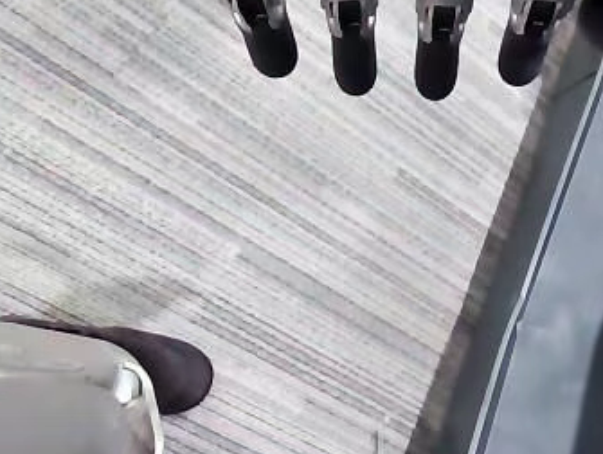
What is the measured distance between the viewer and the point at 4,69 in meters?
0.58

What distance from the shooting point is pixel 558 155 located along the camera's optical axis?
0.61 meters

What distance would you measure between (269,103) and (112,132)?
162 mm

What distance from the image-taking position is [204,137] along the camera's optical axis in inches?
24.08

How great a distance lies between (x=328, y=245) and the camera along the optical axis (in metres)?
0.61

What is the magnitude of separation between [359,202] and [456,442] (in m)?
0.28

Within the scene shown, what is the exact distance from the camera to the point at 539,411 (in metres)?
0.49

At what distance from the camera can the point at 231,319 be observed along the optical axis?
0.57 metres

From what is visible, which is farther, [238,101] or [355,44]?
[238,101]

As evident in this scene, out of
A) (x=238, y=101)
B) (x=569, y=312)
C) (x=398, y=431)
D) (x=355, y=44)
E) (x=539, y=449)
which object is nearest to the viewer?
(x=355, y=44)

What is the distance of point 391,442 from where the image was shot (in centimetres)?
57.6

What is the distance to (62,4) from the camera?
61.2 centimetres

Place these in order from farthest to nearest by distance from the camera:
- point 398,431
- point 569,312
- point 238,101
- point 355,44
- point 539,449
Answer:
point 238,101 > point 398,431 > point 569,312 > point 539,449 > point 355,44

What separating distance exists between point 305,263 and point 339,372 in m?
0.12

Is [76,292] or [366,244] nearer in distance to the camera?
[76,292]

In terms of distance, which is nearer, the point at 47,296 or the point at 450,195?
the point at 47,296

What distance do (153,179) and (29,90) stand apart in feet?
0.44

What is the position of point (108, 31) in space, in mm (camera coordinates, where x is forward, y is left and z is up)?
(617, 192, 202)

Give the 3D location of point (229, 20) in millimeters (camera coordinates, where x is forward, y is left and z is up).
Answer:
(657, 78, 237)

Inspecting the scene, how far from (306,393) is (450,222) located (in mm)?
266

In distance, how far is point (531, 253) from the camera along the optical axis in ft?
1.81

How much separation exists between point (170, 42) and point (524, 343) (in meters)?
0.49

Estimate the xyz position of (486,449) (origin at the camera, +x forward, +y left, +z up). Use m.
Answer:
(0.463, -0.162, -0.196)
